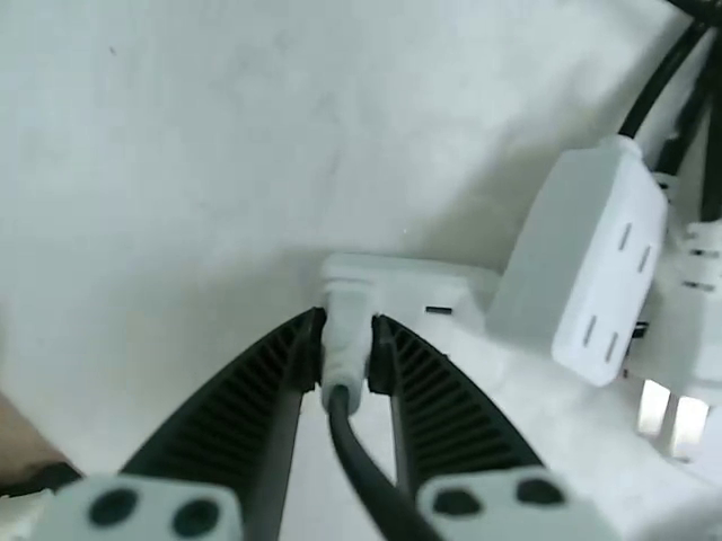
How far is the white two-prong plug at pixel (344,308) from where the picture was taken? Answer in a sentence.
=> Its depth is about 12.3 centimetres.
which is deeper the spot at pixel (82,453) or the spot at pixel (375,229)
Answer in a sentence.
=> The spot at pixel (82,453) is further away.
Please identify which of the spot at pixel (81,488) and the spot at pixel (679,97) is nearest the camera. Answer in a sentence.
=> The closer one is the spot at pixel (81,488).
What is the distance between the camera and the white plastic outlet block at pixel (406,283)? Tell me briefly.
=> 12.9 centimetres or so.
What distance is the spot at pixel (652,401) from the camera at? Tell me briefly.
=> About 12.9 centimetres.
How far into the scene is the spot at pixel (278,78), counting from the camera? Answer in a sentence.
=> Its depth is about 11.7 centimetres.
